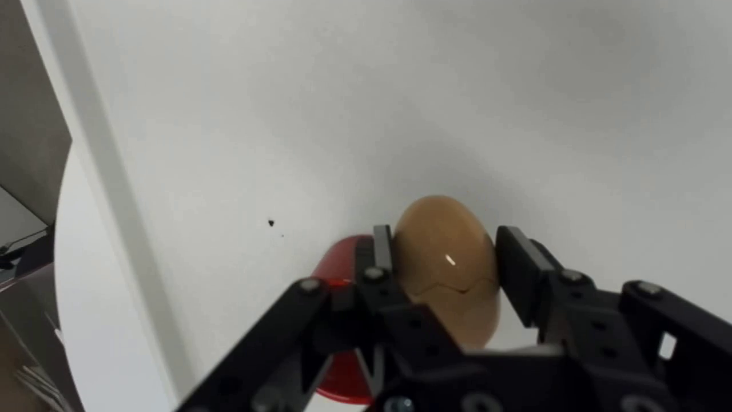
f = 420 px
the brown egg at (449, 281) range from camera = 16 centimeters
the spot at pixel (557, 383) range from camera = 9 centimeters
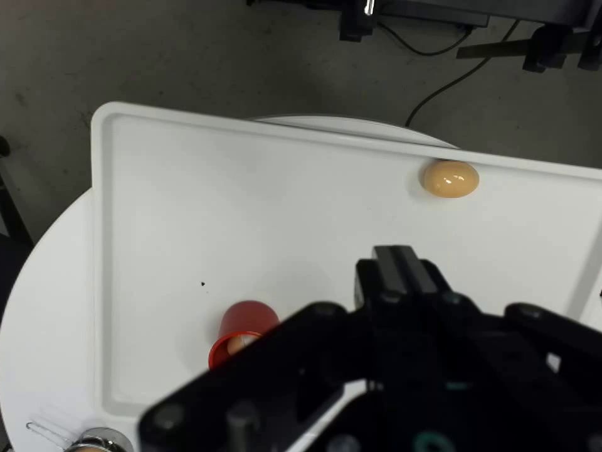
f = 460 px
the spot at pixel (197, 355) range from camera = 69 centimeters
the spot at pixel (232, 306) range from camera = 65 centimeters
